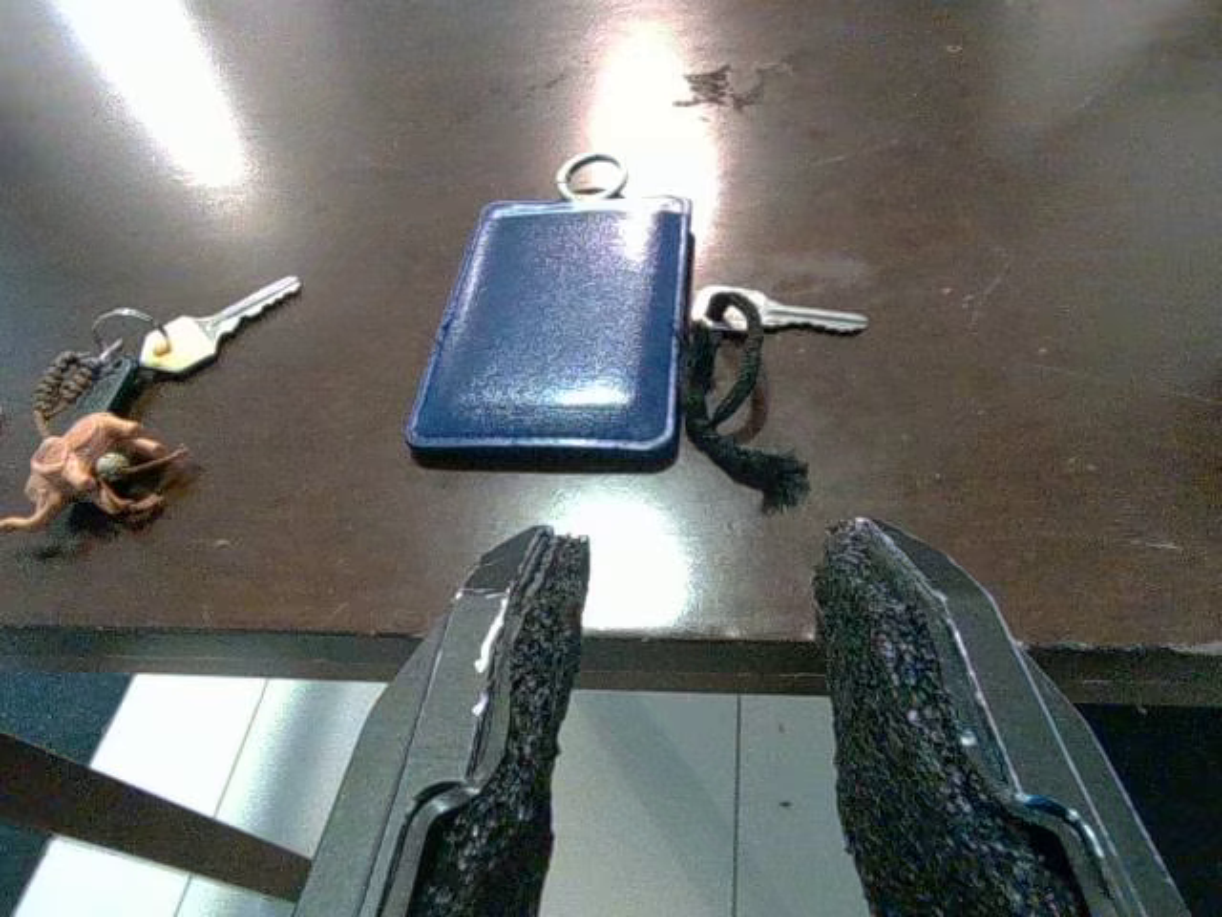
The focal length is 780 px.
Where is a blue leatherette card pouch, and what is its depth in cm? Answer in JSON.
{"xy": [554, 362], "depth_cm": 21.0}
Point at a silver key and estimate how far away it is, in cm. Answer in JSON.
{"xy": [184, 342], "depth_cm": 23.2}
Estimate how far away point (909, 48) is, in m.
0.316
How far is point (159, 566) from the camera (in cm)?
19.0
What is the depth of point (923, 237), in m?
0.241
